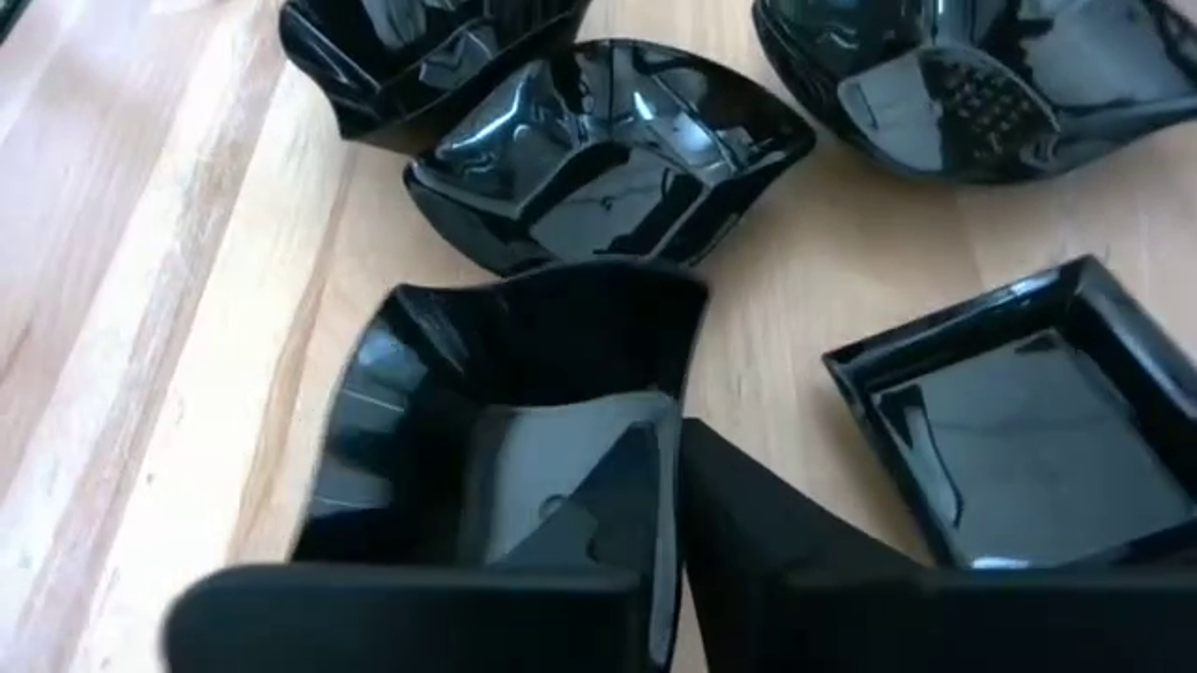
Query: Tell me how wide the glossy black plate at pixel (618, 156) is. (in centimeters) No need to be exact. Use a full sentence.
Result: To grasp the glossy black plate at pixel (618, 156), the gripper must open about 8cm.
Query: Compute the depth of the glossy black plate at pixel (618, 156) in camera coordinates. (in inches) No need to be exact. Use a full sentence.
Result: The glossy black plate at pixel (618, 156) sits 6in from the camera.
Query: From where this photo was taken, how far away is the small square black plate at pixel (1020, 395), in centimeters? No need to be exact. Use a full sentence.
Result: Measured from the camera, the small square black plate at pixel (1020, 395) is 13cm away.
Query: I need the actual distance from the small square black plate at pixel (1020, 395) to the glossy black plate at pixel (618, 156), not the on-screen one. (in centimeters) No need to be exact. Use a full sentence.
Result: The small square black plate at pixel (1020, 395) and the glossy black plate at pixel (618, 156) are 11cm apart.
